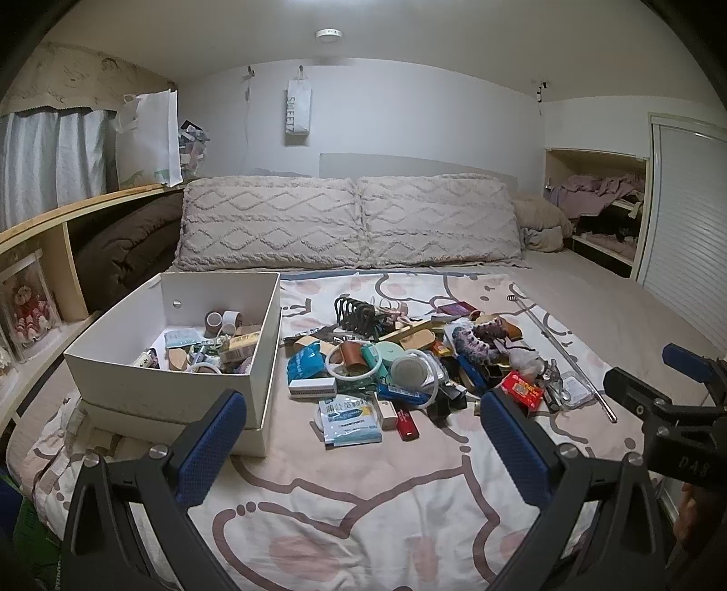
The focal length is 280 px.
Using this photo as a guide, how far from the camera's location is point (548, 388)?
351mm

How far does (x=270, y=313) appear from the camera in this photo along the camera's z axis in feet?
1.19

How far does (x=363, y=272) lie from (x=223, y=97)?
1.25m

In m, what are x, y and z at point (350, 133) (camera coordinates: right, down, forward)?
(-0.049, -0.891, 1.199)

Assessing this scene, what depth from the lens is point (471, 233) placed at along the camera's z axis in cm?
97.0

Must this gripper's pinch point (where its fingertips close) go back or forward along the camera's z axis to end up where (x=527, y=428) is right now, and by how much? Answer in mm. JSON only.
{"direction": "back", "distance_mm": 56}

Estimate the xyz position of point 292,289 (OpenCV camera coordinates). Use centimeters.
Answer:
(-16.4, -5.3, 66.4)

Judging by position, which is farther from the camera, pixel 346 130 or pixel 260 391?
pixel 346 130

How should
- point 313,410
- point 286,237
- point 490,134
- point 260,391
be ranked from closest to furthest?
1. point 260,391
2. point 313,410
3. point 286,237
4. point 490,134

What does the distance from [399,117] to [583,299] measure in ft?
3.92

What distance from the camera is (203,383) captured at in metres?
0.22

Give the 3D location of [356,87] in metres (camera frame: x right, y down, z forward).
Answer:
(-0.021, -1.127, 1.073)

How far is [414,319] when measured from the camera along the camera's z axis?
0.57m

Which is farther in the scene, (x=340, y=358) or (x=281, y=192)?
(x=281, y=192)

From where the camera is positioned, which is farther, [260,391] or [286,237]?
[286,237]

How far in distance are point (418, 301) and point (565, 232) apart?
118.7cm

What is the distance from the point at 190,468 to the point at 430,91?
1.65 m

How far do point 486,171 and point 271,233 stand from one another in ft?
4.12

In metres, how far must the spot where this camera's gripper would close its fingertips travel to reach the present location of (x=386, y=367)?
0.27

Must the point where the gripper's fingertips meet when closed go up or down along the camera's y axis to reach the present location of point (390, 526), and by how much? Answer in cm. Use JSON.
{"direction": "down", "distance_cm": 16.4}

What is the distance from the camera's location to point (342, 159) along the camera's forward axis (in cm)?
125.8

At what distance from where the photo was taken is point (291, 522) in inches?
7.85

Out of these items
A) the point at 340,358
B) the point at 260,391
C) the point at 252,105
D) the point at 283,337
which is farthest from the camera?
the point at 252,105

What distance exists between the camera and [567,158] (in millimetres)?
1193

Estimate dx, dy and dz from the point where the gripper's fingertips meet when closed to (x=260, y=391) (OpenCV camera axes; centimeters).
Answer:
(-10.5, 4.9, 14.1)

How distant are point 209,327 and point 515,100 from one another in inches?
74.40

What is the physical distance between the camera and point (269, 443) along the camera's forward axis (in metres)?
0.29
